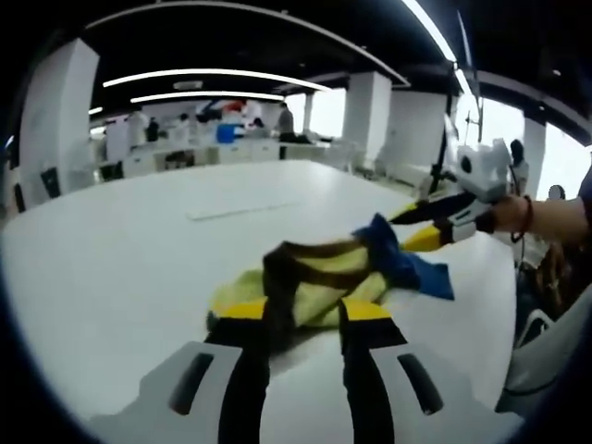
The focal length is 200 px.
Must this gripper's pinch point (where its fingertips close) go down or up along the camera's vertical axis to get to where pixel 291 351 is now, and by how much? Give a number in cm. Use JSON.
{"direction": "down", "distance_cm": 7.9}

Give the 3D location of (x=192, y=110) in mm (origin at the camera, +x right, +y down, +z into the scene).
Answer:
(-3601, -3480, 5000)

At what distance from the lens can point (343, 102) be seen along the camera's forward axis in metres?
4.79

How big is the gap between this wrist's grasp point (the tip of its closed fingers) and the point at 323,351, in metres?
0.09

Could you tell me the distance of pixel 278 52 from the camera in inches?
119.98

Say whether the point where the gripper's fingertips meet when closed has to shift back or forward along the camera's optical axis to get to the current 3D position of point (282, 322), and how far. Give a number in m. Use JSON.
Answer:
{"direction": "forward", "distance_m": 0.034}

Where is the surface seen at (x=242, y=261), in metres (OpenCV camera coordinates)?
(-0.090, 0.066, 0.278)

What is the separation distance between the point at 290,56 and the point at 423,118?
3435 millimetres

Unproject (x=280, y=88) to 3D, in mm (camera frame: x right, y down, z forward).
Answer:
(-766, -4416, 5688)

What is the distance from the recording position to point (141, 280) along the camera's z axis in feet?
0.65

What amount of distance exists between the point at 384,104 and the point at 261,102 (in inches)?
159.83

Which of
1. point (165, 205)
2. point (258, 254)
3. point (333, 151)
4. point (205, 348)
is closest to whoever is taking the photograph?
point (205, 348)

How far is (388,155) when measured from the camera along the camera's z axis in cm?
450.8

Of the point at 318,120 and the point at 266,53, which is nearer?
the point at 266,53

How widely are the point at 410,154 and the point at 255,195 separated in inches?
189.08

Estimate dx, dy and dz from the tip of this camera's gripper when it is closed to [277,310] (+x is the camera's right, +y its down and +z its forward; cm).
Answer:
(-2.1, 3.6, 4.2)

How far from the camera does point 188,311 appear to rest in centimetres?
17.9

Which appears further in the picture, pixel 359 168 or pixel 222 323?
pixel 359 168

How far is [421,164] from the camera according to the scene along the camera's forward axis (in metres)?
3.98

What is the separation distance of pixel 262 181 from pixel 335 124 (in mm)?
5239

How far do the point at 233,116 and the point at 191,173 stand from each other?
227.29 inches

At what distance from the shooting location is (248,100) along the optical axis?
5.46m

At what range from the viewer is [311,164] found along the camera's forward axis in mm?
1088

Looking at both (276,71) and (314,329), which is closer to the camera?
(314,329)

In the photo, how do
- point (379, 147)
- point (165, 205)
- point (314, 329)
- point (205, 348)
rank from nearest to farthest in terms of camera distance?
point (205, 348) < point (314, 329) < point (165, 205) < point (379, 147)

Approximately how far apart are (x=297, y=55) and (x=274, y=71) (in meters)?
1.44

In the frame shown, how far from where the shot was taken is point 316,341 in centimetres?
17.0
